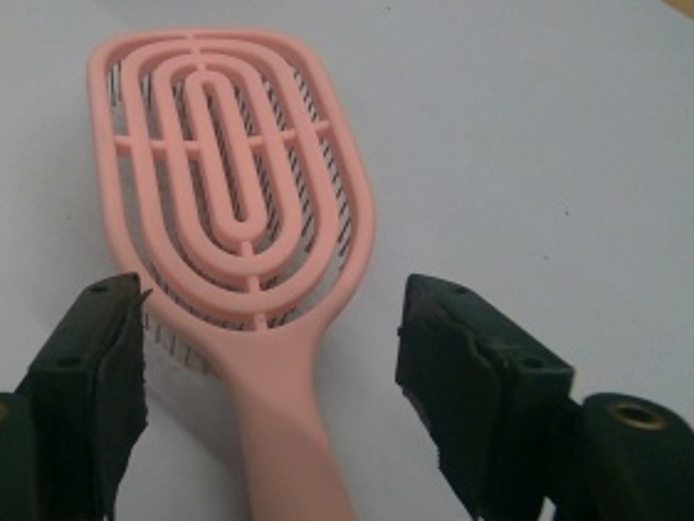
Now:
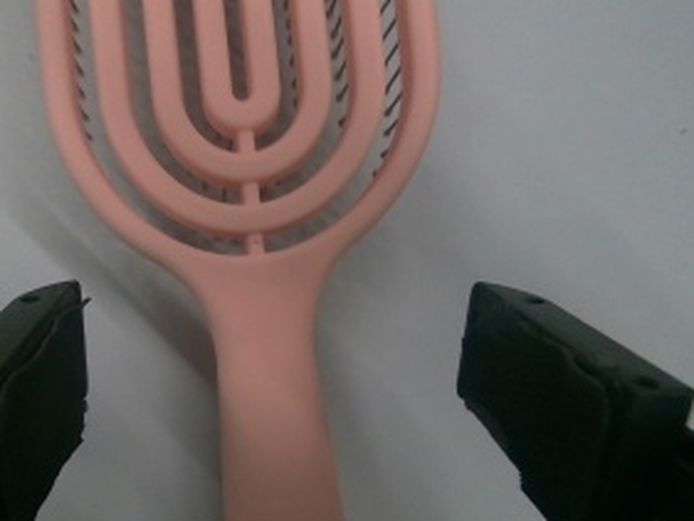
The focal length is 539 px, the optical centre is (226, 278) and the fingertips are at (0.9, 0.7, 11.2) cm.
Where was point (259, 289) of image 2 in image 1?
[267, 353]
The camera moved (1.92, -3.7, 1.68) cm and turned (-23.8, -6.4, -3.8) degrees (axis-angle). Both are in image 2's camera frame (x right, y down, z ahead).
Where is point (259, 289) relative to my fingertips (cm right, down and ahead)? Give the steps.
In image 1: (267, 353)
Lens distortion: small
With the camera's turn undone = (267, 353) rotated by (23.8, 6.4, 3.8) degrees = (334, 129)
Parallax in y = 129 - 289 = -160 px
Pixels from centre = 129 - 278 = -149 px
Depth = (focal length * move down - pixels from centre * move ahead) / parallax = (539 * (-3.7) - (-149) * 1.68) / (-160) = (-1994.3 - (-250.32)) / (-160) = -1743.98 / (-160) = 10.9 cm
Right of the camera = (x - centre x) * depth / focal length = (259 - 226) * 10.9 / 539 = 0.7 cm
Down from the camera = (y - centre y) * depth / focal length = (289 - 278) * 10.9 / 539 = 0.2 cm
From the fingertips = (right, down, depth) - fingertips = (0.7, 0.2, 10.9) - (0.9, 0.7, 11.2) = (-0.2, -0.5, -0.3) cm
Between the fingers? yes
